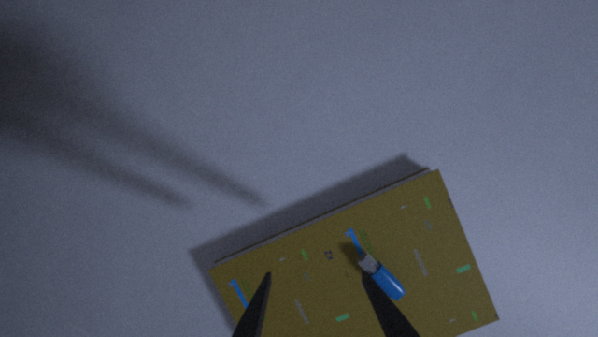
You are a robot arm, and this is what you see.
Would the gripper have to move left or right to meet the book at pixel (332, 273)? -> right
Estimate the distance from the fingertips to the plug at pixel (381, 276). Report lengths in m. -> 0.063 meters
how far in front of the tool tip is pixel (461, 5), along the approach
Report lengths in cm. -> 4.8 centimeters
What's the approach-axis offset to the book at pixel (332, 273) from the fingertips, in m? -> 0.039 meters
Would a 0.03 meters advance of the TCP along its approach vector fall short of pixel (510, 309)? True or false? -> true
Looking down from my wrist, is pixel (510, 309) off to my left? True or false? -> false
